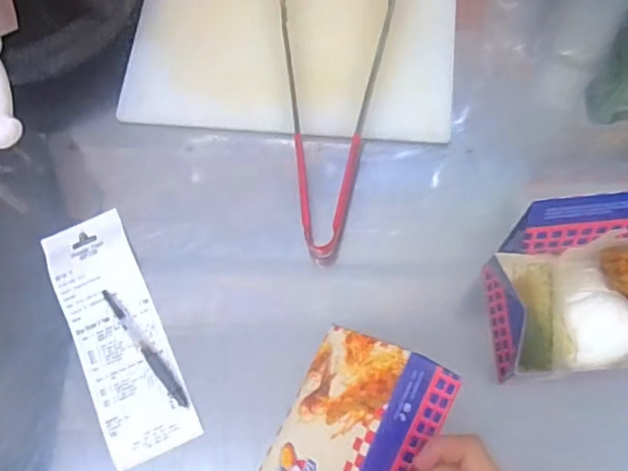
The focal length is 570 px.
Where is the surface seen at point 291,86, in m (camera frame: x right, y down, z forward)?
(-0.022, -0.150, 0.591)

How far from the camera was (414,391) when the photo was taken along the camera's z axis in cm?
37.6

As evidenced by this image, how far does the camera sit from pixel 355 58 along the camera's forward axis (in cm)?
63.2

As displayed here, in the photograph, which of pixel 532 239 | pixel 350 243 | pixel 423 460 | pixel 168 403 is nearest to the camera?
pixel 423 460

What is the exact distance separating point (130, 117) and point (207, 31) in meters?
0.124

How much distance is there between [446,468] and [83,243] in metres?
0.401

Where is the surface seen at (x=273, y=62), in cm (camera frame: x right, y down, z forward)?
(-4.2, -17.9, 60.9)

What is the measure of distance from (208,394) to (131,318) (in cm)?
10.5

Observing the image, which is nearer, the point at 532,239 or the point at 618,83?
the point at 532,239

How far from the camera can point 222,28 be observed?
0.625 metres

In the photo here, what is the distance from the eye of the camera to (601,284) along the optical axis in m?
0.482

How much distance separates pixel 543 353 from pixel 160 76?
467 mm

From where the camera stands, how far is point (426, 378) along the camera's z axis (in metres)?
0.380

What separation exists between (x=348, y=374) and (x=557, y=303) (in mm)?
185

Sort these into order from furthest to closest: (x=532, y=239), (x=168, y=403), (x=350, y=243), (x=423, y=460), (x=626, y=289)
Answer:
(x=350, y=243), (x=168, y=403), (x=626, y=289), (x=532, y=239), (x=423, y=460)

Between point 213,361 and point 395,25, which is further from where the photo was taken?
point 395,25

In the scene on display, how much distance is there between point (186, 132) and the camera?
0.610 meters

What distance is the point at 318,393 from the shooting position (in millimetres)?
430

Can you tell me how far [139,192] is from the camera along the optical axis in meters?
0.586

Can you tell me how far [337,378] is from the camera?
42.1 centimetres

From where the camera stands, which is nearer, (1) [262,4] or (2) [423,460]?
(2) [423,460]

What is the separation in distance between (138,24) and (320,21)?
7.71 inches

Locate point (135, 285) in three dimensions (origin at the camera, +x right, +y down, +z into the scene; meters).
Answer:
(-0.171, 0.049, 0.551)
